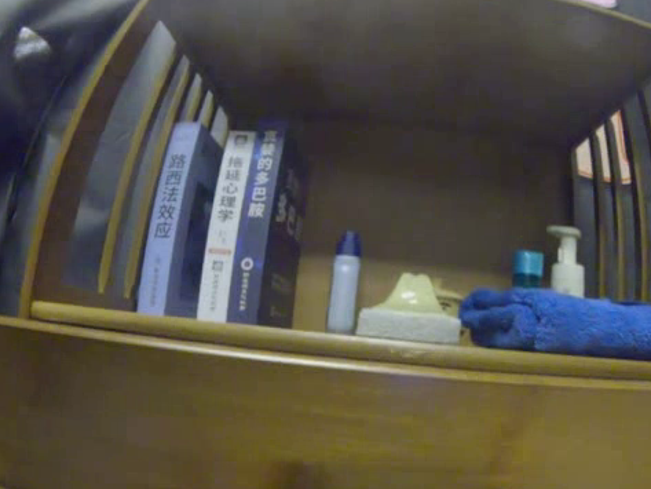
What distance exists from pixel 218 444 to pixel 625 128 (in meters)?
0.57

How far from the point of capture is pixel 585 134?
0.58 meters

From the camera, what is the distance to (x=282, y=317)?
55.9 centimetres

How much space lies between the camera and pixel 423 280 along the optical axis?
1.078 feet

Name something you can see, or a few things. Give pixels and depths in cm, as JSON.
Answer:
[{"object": "small bottle", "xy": [346, 281], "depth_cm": 51.3}, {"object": "blue towel", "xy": [581, 324], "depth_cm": 27.2}]

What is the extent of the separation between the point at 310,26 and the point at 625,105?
15.50 inches

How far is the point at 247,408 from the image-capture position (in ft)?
0.48

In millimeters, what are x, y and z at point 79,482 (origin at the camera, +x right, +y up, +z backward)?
(-110, -106, -145)

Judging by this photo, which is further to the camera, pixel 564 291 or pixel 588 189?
pixel 588 189

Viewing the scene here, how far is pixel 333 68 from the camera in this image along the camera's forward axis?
0.54 m

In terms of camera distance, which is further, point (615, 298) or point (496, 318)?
point (615, 298)

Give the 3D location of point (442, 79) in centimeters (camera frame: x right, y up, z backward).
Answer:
(14.0, 25.2, -53.6)

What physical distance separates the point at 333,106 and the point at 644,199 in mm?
443

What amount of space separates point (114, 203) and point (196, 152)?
0.12m

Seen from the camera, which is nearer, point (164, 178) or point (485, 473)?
point (485, 473)

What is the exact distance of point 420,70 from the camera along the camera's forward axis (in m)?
0.53

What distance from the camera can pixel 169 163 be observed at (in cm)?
47.9

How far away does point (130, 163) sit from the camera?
415mm
